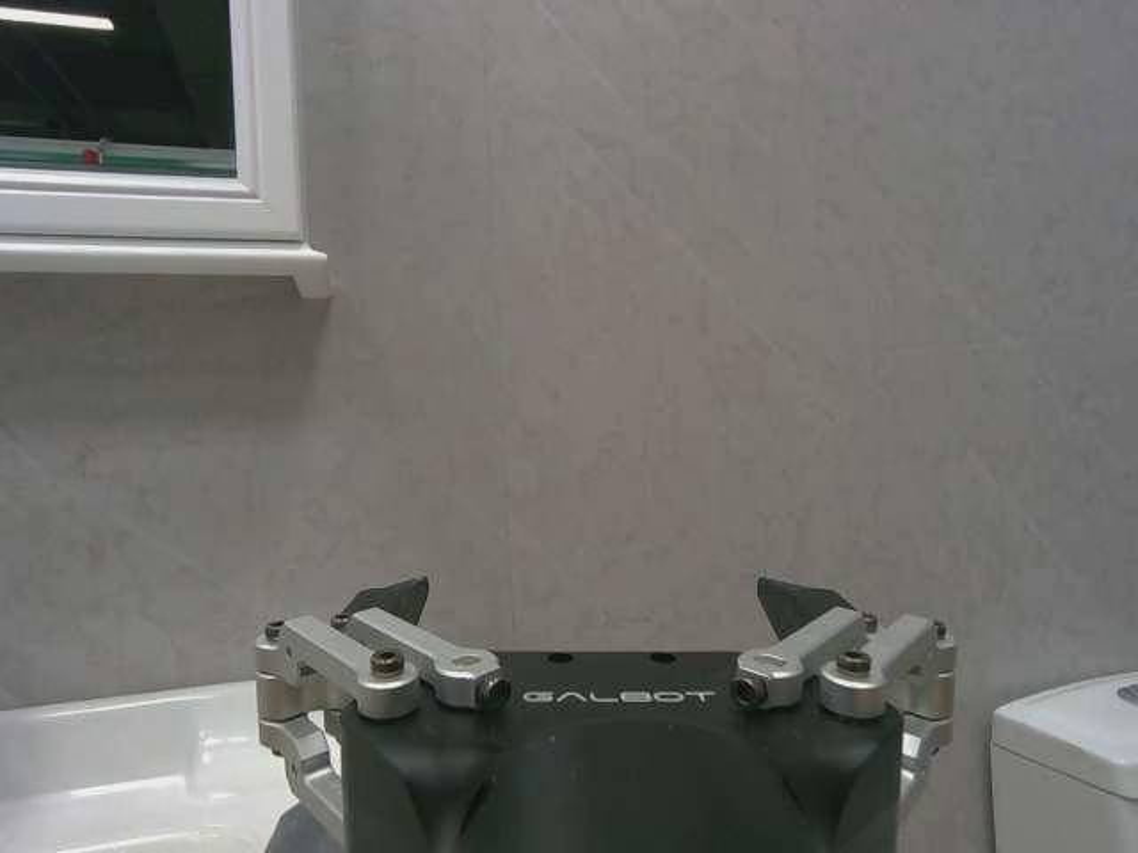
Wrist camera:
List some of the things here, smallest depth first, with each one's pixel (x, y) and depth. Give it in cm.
1. white framed window: [134, 137], 58.1 cm
2. white ceramic sink: [168, 772], 60.3 cm
3. white toilet tank: [1064, 761], 77.4 cm

